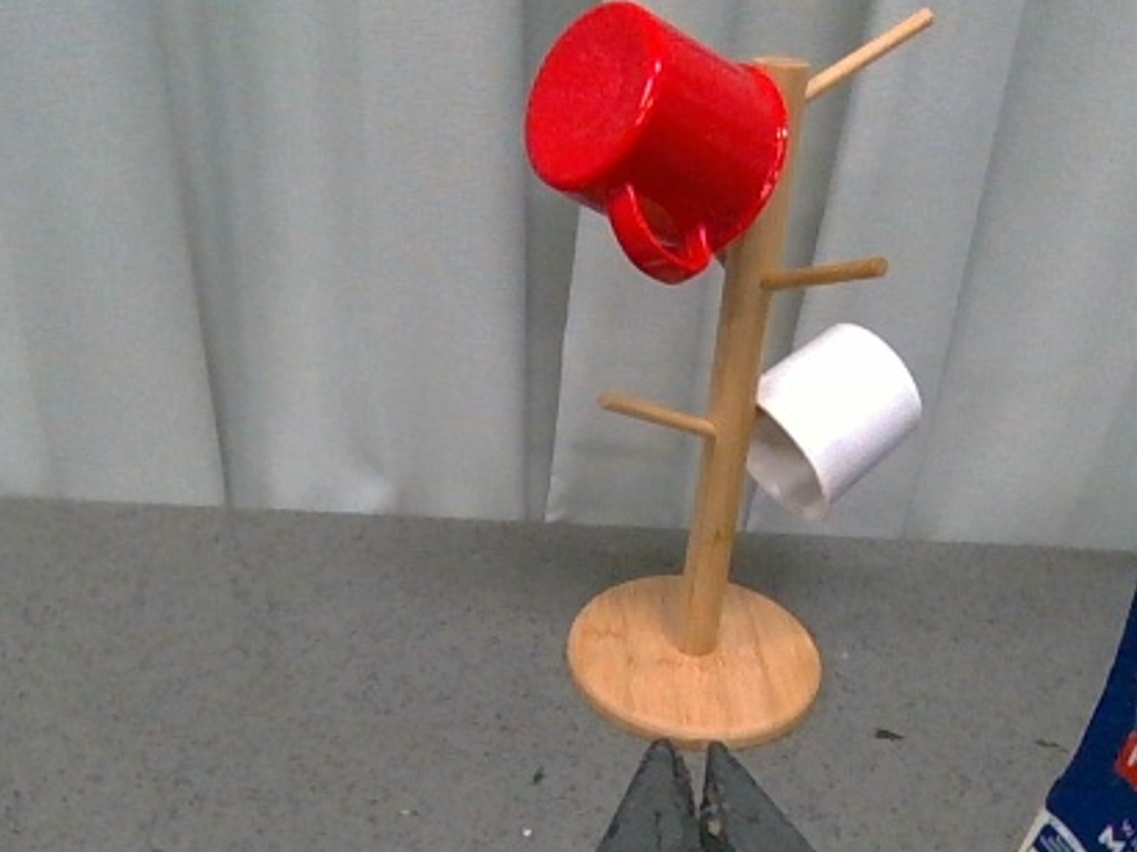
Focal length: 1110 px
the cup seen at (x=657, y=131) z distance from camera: 15 in.
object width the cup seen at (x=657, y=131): 4 in.
